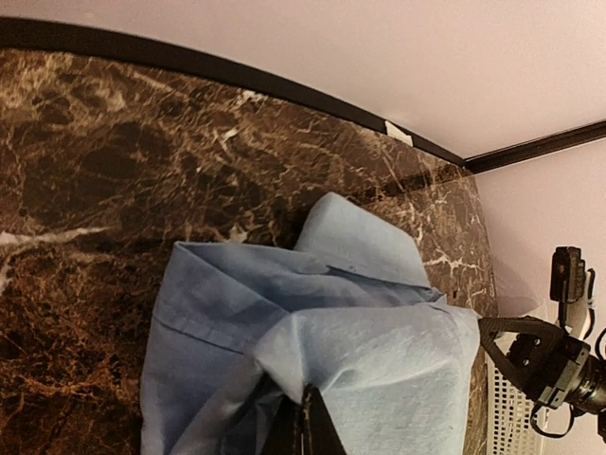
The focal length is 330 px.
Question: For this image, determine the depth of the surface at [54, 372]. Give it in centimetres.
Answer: Approx. 8.4cm

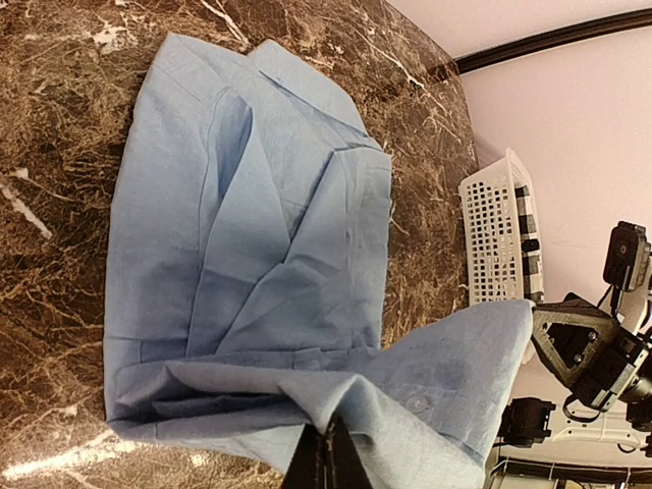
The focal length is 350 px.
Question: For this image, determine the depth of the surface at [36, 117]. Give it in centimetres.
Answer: Approx. 15.1cm

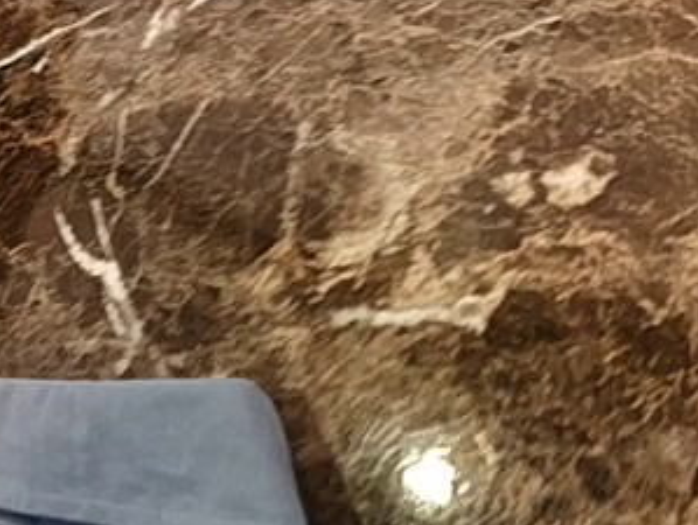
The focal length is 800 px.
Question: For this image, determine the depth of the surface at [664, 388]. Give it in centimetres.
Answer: Approx. 14.8cm

